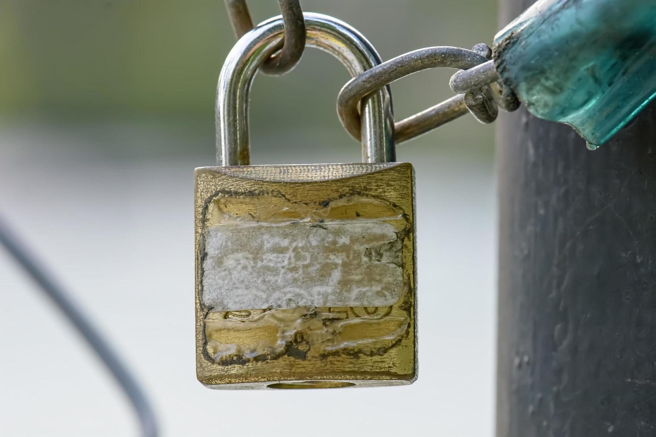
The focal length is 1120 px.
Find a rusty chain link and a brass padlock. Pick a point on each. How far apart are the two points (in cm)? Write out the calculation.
Rusty chain link: at (442, 112), depth ≈ 20.3 cm
Brass padlock: at (305, 244), depth ≈ 20.8 cm
Offset across the image ≈ 3.5 cm
Depth offset = 20.8 - 20.3 = 0.5 cm
Straight-line distance = √(offset across the image² + depth offset²) = √(3.5² + 0.5²) = 3.5 cm
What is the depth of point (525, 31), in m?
0.163
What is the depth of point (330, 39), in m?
0.213
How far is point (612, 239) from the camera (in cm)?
19.2
